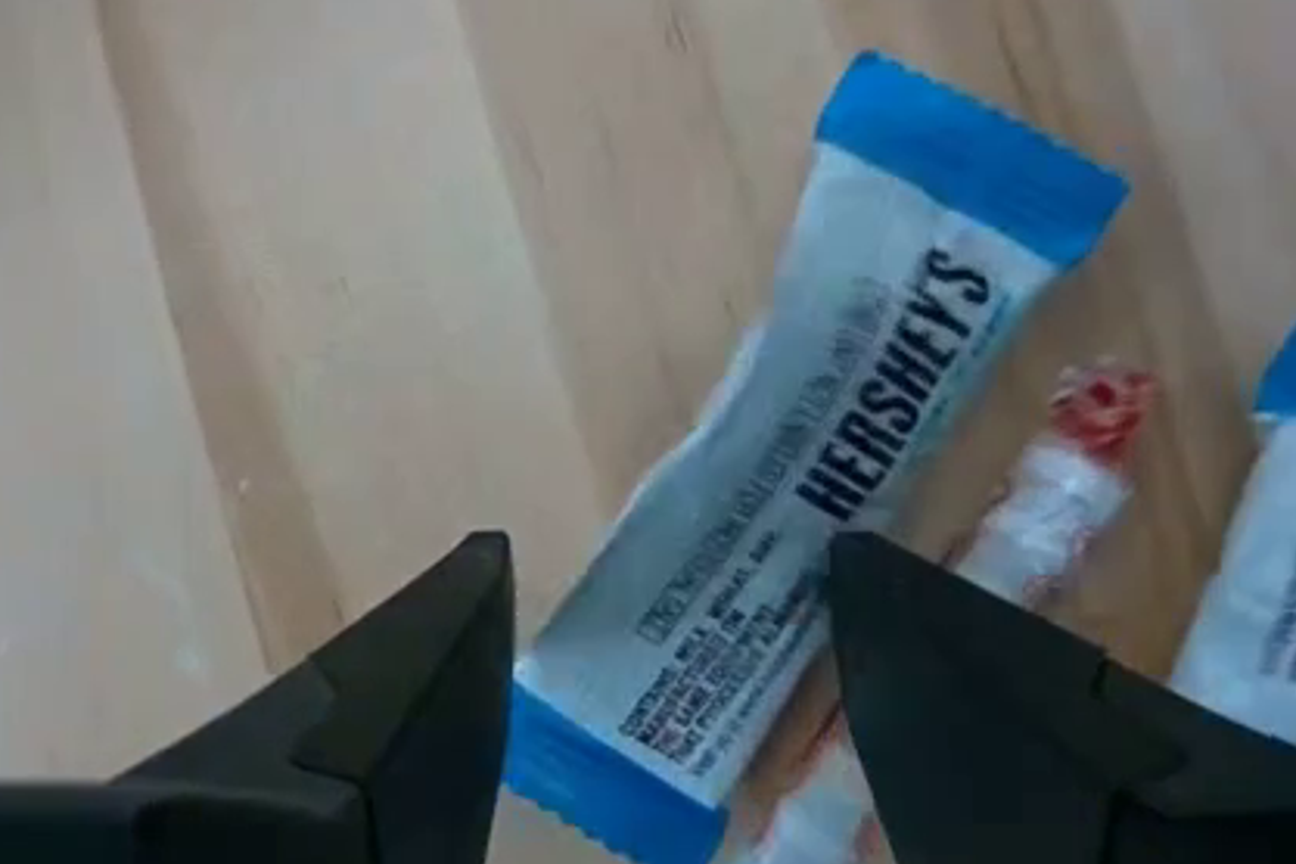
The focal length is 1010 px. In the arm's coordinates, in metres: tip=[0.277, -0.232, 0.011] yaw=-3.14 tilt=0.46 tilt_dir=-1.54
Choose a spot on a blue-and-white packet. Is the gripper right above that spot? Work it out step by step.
Blue-and-white packet: at (822, 455)
Spot straight below the gripper: (676, 573)
Gap right in the picture ≈ 0.016 m
Gap up in the picture ≈ 0.013 m
Picture right, in the arm's axes = (cos(yaw), sin(yaw)) = (cos(-3.14), sin(-3.14)) = (-1.000, -0.002)
Picture up, in the arm's axes = (-sin(yaw), cos(yaw)) = (0.002, -1.000)
Move = gap right · picture right + gap up · picture up = 0.016 · (-1.000, -0.002) + 0.013 · (0.002, -1.000) = (-0.016, -0.013) m
Target = tip + move = (0.277, -0.232) + (-0.016, -0.013) = (0.261, -0.245) m
Distance to move = √((-0.016)² + (-0.013)²) = 0.021 m
Lined up (within 0.02 m)? 0.021 ≥ 0.02, so no
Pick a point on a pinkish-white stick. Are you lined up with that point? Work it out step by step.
Pinkish-white stick: at (1036, 526)
Spot straight below the gripper: (676, 573)
Gap right in the picture ≈ 0.040 m
Gap up in the picture ≈ 0.005 m
Picture right, in the arm's axes = (cos(yaw), sin(yaw)) = (cos(-3.14), sin(-3.14)) = (-1.000, -0.002)
Picture up, in the arm's axes = (-sin(yaw), cos(yaw)) = (0.002, -1.000)
Move = gap right · picture right + gap up · picture up = 0.040 · (-1.000, -0.002) + 0.005 · (0.002, -1.000) = (-0.040, -0.005) m
Target = tip + move = (0.277, -0.232) + (-0.040, -0.005) = (0.237, -0.237) m
Distance to move = √((-0.040)² + (-0.005)²) = 0.040 m
Lined up (within 0.02 m)? 0.040 ≥ 0.02, so no
